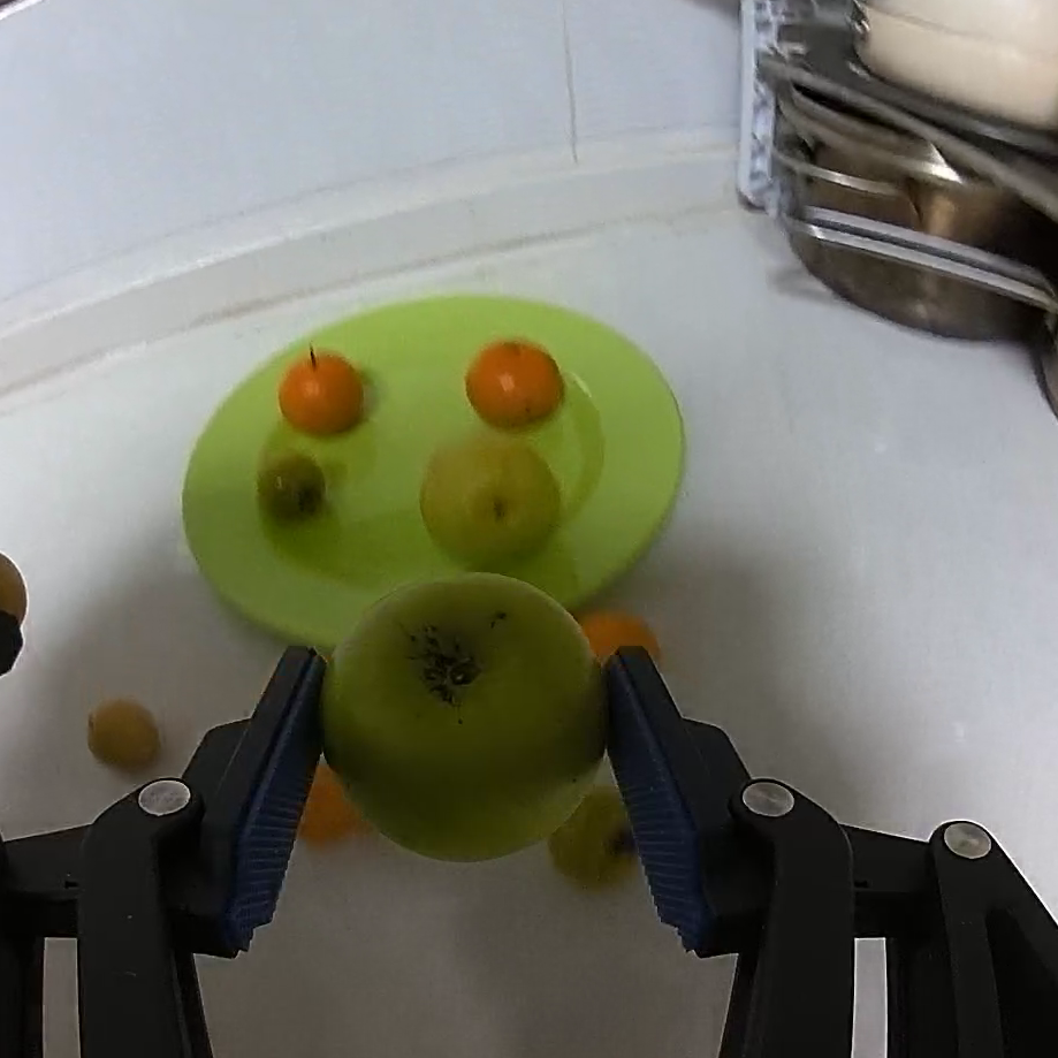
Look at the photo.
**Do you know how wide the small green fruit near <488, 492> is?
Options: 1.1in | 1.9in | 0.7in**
1.9in

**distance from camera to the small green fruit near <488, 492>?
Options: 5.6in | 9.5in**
9.5in

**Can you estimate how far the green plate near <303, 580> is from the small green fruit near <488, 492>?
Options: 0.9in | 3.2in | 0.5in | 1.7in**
3.2in

